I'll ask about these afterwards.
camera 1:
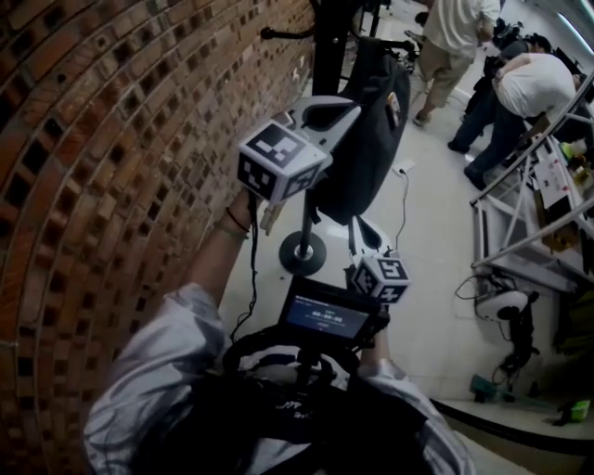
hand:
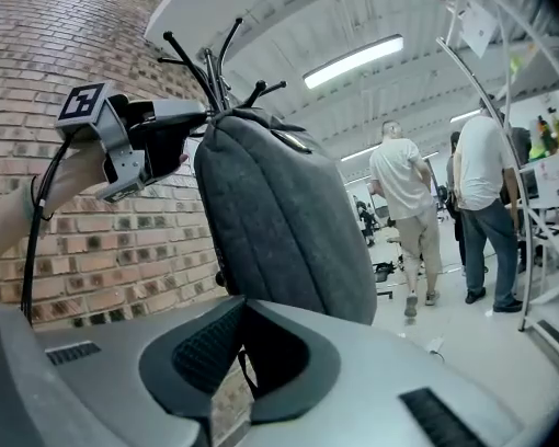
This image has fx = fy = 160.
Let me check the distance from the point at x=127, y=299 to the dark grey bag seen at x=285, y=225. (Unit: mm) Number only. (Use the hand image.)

569

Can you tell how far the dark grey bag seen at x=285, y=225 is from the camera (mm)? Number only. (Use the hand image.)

149

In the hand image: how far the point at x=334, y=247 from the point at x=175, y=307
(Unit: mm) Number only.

615

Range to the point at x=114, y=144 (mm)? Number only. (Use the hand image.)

110

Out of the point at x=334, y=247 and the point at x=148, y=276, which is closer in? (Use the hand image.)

point at x=334, y=247

